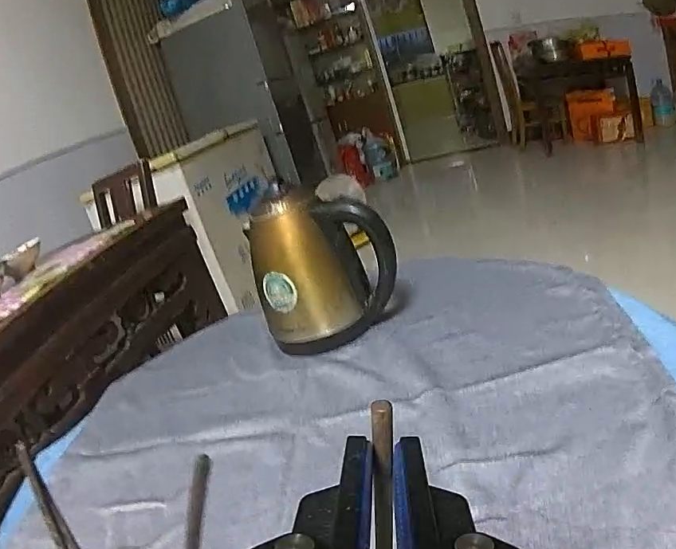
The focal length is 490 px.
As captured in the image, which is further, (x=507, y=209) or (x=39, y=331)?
(x=507, y=209)

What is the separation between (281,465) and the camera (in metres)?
0.465

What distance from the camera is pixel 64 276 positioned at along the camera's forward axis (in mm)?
748

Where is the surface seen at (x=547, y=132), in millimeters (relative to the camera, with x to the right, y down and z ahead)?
(1756, -1251, 3805)

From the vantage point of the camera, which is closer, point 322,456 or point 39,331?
point 322,456

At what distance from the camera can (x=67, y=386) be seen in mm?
700

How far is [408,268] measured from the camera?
0.824 meters

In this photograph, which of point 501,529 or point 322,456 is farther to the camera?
point 322,456

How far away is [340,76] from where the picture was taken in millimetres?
4539

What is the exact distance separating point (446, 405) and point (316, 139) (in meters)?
3.411

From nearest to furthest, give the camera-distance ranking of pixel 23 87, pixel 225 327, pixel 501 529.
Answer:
pixel 501 529 → pixel 225 327 → pixel 23 87

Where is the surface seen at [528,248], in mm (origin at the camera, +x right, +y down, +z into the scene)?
(874, -133, 2148)

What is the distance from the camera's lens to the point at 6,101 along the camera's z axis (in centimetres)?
166.5

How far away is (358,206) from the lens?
60.1cm

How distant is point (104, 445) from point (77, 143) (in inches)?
78.14

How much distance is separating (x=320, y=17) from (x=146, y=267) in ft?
13.866

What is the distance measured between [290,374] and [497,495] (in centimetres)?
33.5

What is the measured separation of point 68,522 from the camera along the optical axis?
18.29 inches

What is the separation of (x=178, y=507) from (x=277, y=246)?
0.336 m

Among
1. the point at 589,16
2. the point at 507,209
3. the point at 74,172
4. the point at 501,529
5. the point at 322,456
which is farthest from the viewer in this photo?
the point at 589,16

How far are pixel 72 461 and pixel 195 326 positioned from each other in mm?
543

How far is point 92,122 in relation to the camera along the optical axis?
2.225m

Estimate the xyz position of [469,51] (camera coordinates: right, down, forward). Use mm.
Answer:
(1257, -2246, 4392)
